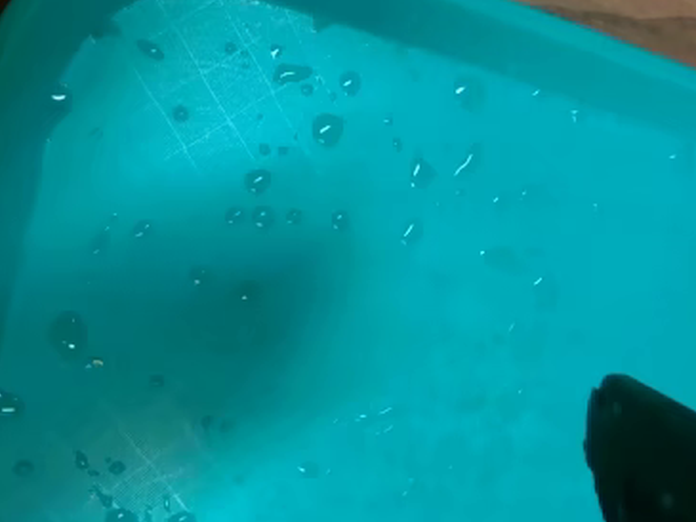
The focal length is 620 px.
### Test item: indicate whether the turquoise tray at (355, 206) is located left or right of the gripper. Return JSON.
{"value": "right"}

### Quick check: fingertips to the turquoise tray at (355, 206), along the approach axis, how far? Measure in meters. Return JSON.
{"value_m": 0.077}

